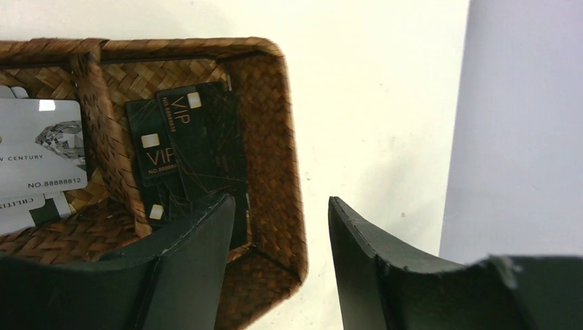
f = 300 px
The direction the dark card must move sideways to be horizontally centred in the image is right.
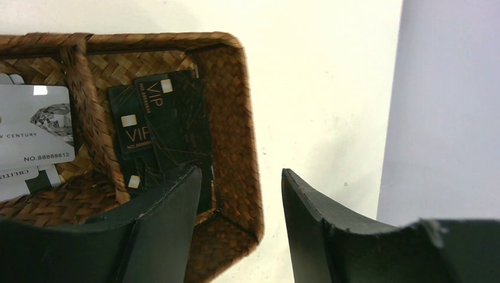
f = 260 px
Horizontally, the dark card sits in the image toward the left.
